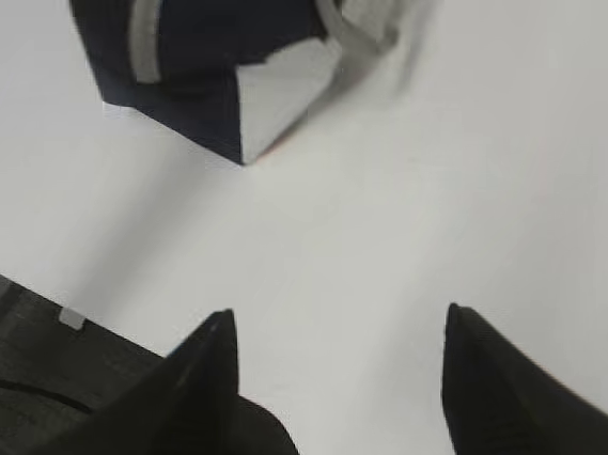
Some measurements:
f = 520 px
Is the bag @ (183, 55) on the gripper's line, within 50 mm? Answer: Nope.
how far ahead along the gripper direction is the bag @ (183, 55)
Tell me briefly. Answer: 242 mm ahead.
